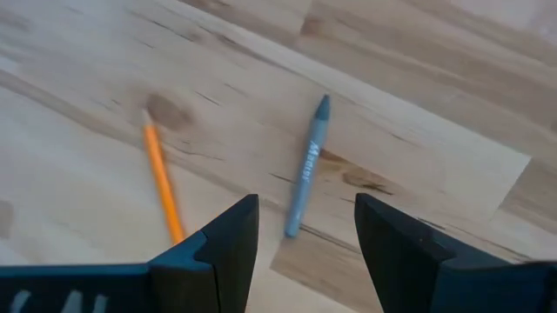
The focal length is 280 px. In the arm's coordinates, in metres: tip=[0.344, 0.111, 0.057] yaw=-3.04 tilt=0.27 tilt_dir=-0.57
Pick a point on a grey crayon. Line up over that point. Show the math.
Grey crayon: at (306, 170)
Spot straight below the gripper: (324, 168)
Offset right in the image ≈ -0.010 m
Offset up in the image ≈ -0.001 m
Image right, in the arm's axes = (cos(yaw), sin(yaw)) = (cos(-3.04), sin(-3.04)) = (-0.995, -0.101)
Image up, in the arm's axes = (-sin(yaw), cos(yaw)) = (0.101, -0.995)
Move = offset right × image right + offset up × image up = -0.010 × (-0.995, -0.101) + (-0.001) × (0.101, -0.995) = (0.010, 0.002) m
New position = tip + move = (0.344, 0.111) + (0.010, 0.002) = (0.354, 0.113) m
Distance to move = √(0.010² + 0.002²) = 0.010 m
Lined up already (within 0.02 m)? 0.010 < 0.02, so yes
